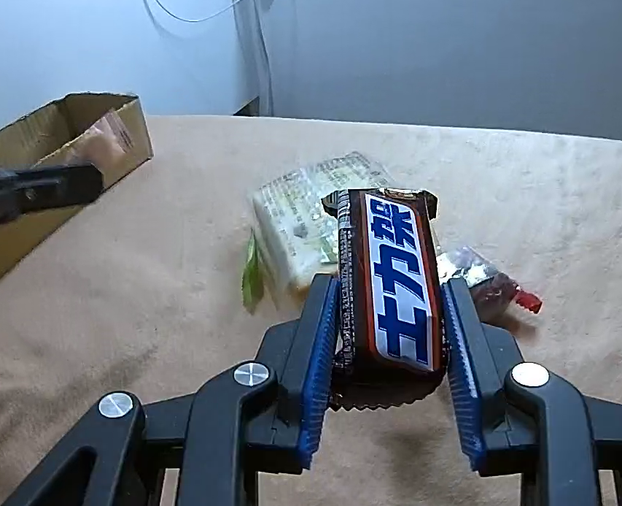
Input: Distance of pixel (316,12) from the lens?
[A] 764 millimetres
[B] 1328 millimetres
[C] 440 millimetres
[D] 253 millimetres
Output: A
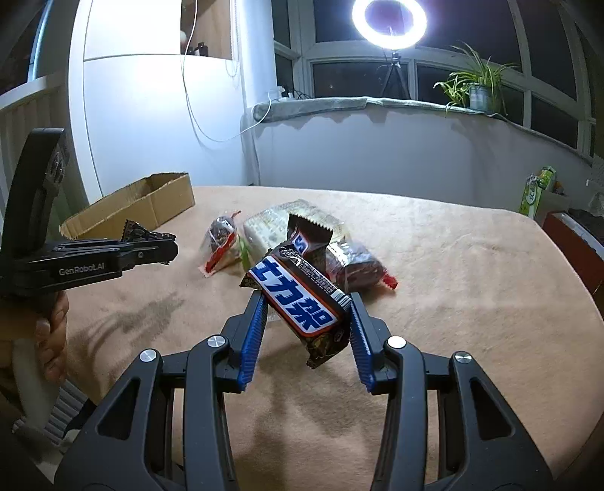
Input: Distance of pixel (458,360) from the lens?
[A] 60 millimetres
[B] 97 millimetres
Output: A
